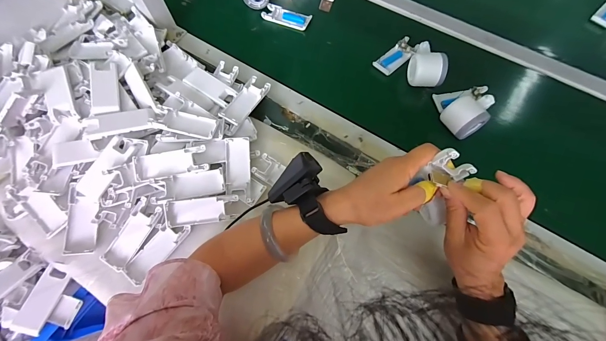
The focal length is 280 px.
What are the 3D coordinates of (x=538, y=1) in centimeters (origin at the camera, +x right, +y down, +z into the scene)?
(52.2, -37.4, 62.3)

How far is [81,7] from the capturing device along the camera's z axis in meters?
0.602

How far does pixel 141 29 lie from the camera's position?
544 millimetres

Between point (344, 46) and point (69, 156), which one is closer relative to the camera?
point (69, 156)

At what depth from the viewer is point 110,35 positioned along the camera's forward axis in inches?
21.03

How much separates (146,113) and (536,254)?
2.079 ft

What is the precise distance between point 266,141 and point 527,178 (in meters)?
0.836

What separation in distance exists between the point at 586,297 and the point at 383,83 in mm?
456

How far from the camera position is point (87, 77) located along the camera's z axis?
1.548ft

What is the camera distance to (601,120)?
662mm

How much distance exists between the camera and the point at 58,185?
0.437 m

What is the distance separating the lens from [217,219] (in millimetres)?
423

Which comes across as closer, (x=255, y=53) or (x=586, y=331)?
(x=586, y=331)

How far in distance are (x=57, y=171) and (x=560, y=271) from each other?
2.505 ft

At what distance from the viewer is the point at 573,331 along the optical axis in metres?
0.367

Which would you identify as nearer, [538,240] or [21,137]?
[538,240]

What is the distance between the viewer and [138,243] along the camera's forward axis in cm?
42.1

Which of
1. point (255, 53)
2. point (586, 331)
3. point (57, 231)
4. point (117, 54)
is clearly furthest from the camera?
point (255, 53)

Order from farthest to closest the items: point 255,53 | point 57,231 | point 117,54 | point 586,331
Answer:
point 255,53
point 117,54
point 57,231
point 586,331

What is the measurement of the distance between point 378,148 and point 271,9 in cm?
39.5

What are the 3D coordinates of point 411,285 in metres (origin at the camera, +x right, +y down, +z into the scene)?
(0.157, 0.165, 0.404)

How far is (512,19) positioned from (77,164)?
0.924 metres

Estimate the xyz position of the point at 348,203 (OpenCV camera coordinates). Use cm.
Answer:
(5.0, 3.6, 30.6)
